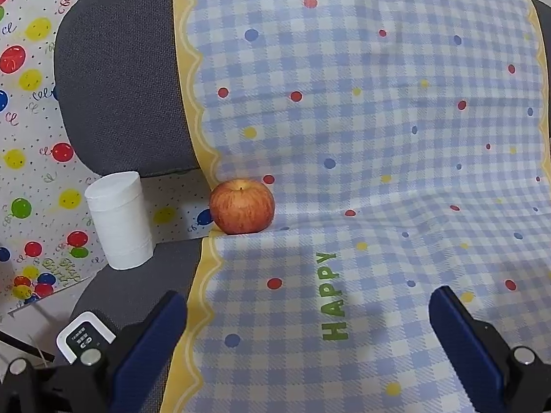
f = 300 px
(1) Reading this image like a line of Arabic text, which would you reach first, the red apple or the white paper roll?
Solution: The red apple.
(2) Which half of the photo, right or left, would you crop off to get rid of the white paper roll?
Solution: Left.
